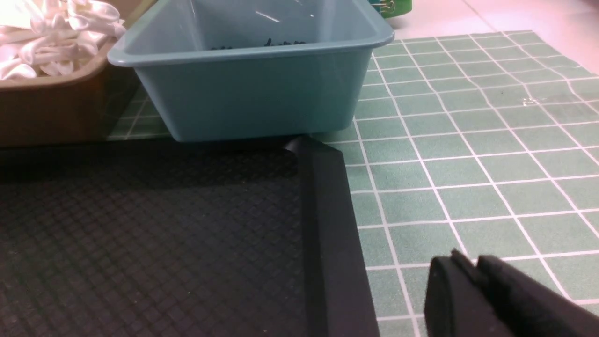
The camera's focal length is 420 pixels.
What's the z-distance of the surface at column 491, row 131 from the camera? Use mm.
~419 mm
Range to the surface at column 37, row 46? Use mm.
~393 mm
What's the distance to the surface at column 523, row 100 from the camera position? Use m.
~0.464 m
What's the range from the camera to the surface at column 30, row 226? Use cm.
~33.2 cm
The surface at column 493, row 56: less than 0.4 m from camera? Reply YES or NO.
NO
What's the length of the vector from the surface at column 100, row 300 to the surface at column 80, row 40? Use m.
~0.276 m
